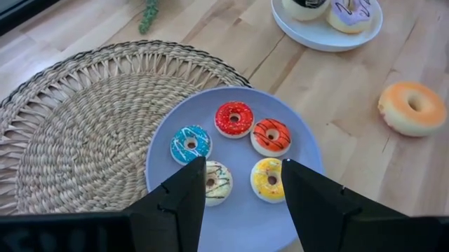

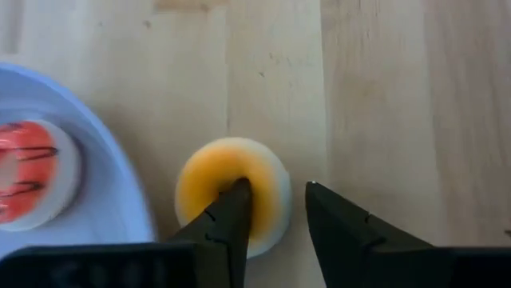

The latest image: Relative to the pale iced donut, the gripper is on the right.
